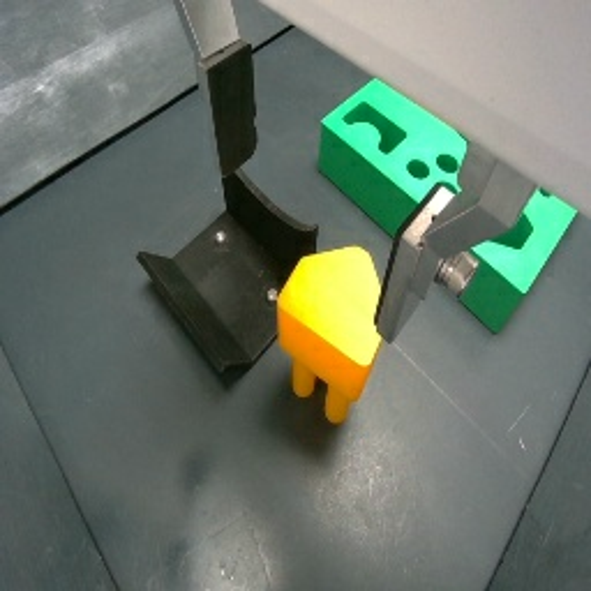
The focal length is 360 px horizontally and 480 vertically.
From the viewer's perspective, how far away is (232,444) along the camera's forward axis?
283mm

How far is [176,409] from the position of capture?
0.968ft

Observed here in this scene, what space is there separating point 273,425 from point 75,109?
0.360 metres

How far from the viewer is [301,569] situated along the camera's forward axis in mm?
247

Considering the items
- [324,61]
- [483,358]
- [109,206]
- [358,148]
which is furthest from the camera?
[324,61]

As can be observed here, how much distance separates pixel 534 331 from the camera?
32.9 centimetres

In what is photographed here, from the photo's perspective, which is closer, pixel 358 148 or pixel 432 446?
pixel 432 446

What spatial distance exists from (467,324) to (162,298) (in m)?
0.286

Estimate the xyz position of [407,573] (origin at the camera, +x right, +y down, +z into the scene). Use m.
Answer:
(0.082, 0.144, 0.246)

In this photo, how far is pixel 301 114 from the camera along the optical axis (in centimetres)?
46.7

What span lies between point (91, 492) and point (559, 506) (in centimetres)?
33.5

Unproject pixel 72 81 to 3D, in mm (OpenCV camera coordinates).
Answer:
(-251, -186, 414)

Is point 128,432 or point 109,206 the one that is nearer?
point 128,432

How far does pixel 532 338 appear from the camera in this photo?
1.072 feet

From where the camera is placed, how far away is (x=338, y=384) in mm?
228

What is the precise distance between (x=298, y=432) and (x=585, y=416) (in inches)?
8.81

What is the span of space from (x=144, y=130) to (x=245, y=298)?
0.241 m

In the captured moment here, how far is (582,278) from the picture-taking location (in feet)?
1.167

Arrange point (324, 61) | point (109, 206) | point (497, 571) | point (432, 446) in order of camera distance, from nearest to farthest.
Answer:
point (497, 571), point (432, 446), point (109, 206), point (324, 61)

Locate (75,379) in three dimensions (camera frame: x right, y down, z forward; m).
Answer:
(-0.183, 0.054, 0.306)

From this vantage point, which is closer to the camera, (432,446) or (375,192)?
(432,446)

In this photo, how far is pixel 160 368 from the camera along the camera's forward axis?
31.1cm

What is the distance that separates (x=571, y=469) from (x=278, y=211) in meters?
0.266
